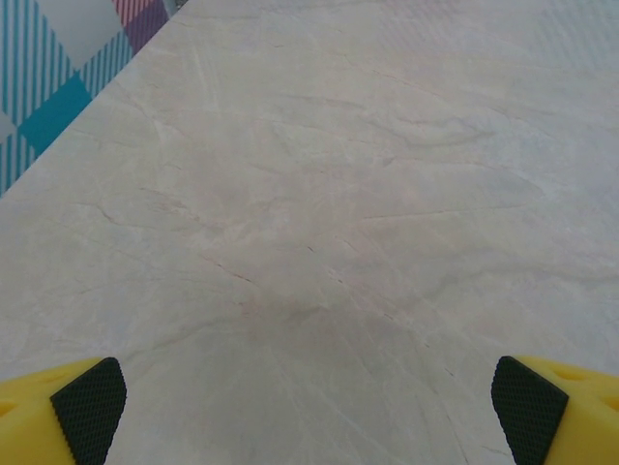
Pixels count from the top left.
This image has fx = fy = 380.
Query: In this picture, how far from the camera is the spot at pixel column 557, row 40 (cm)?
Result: About 33.8cm.
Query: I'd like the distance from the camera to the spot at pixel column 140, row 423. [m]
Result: About 0.177m.
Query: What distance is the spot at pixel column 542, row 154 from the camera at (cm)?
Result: About 26.0cm.
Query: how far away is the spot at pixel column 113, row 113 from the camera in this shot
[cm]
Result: About 30.9cm.
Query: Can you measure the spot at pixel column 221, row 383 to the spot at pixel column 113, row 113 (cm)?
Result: About 24.1cm.
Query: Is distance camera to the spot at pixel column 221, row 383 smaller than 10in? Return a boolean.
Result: True
